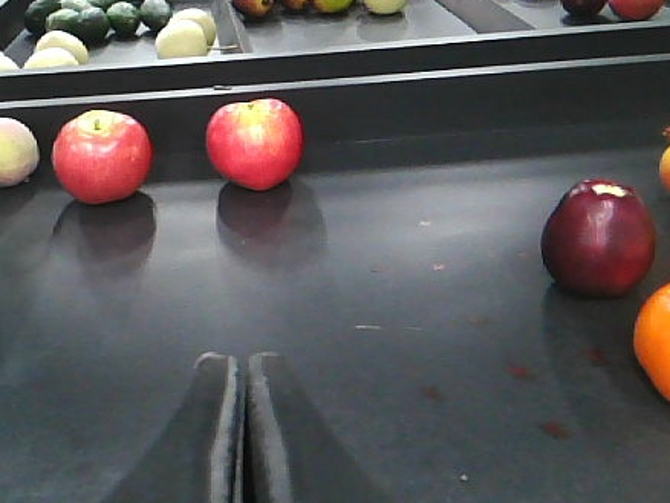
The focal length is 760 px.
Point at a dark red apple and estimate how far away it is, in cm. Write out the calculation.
Location: (600, 231)
Edges: (598, 179), (598, 295)
Apparent span = 295 - 179 = 116 px
Actual span: about 8.5 cm
Distance from the camera = focal length * actual span / apparent span = 760 * 8.5 / 116 = 55.7 cm
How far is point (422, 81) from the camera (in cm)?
85.2
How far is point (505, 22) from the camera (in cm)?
114.4
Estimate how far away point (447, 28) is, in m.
1.288
